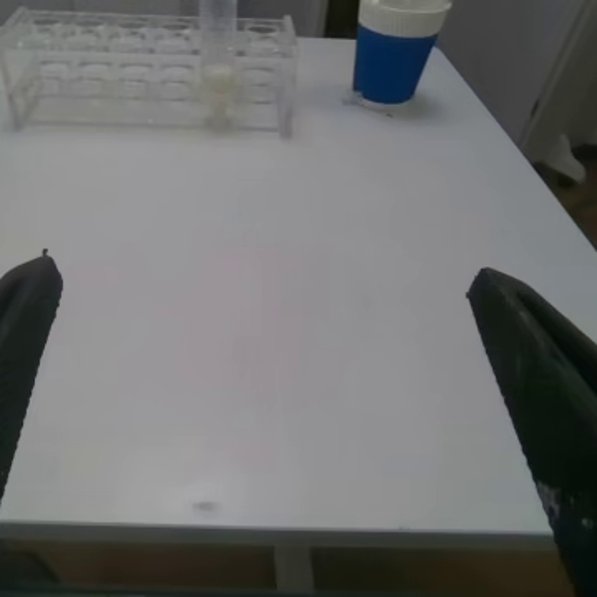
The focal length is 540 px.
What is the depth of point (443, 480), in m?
0.242
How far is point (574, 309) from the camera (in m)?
0.324
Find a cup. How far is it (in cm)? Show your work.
Location: (402, 24)
Opposite edges: (357, 49), (428, 55)
Apparent span = √((428 - 357)² + (55 - 49)²) = 71 px
Real span ≈ 6.2 cm
Distance = focal length · real span / apparent span = 540 · 6.2 / 71 = 47.2 cm
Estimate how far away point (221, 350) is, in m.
0.293
